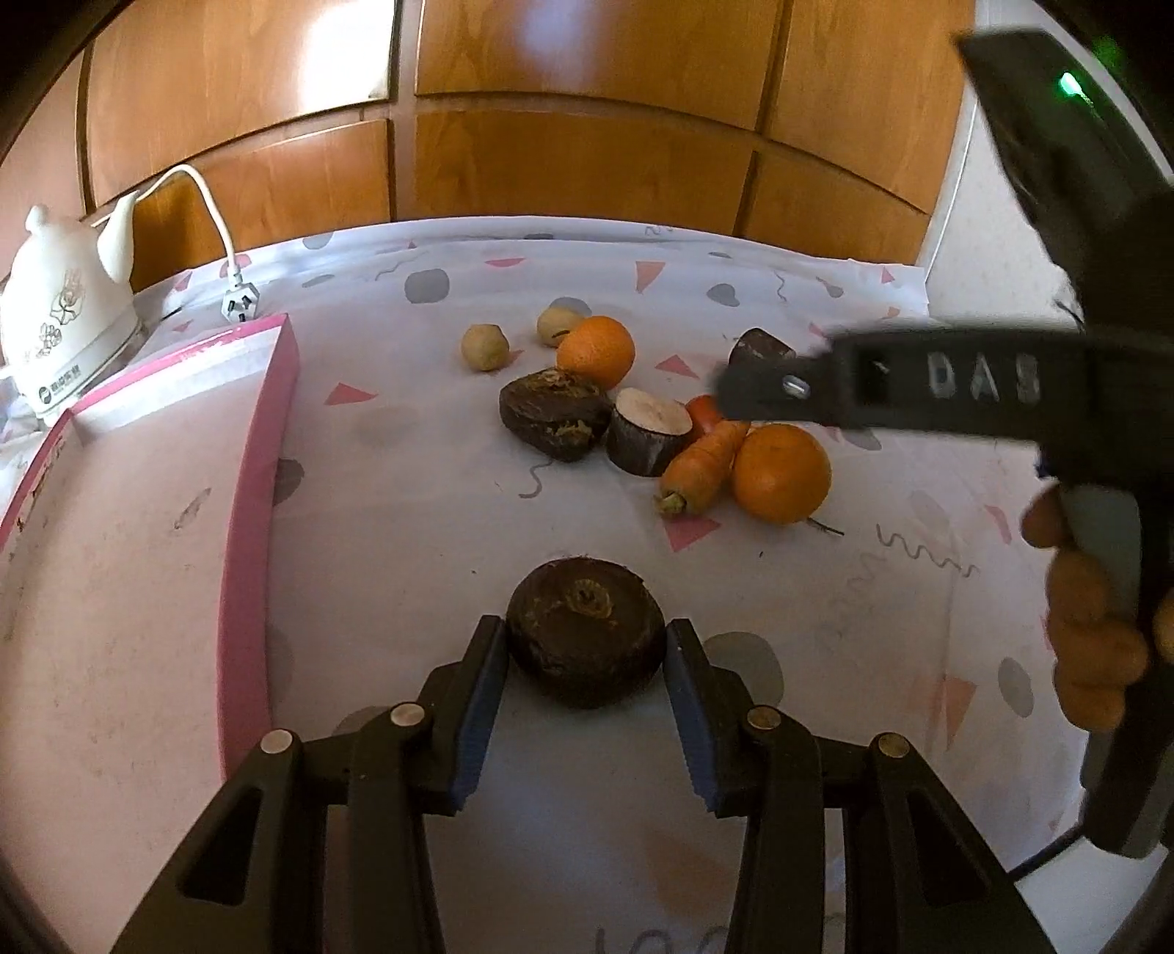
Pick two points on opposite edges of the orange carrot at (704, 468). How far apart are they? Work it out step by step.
Actual size ≈ 2.0 cm
Endpoints: (679, 454), (725, 479)
Size in the image = √((725 − 679)² + (479 − 454)²) = 52 px
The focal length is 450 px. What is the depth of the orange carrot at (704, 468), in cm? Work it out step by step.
Depth = focal length × actual size ÷ size in the image = 450 × 2.0 ÷ 52 = 17.3 cm
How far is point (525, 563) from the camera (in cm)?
14.2
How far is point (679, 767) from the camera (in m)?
0.102
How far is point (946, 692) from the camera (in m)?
0.118
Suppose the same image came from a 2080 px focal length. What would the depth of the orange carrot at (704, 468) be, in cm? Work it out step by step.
Depth = focal length × actual size ÷ size in the image = 2080 × 2.0 ÷ 52 = 80.0 cm
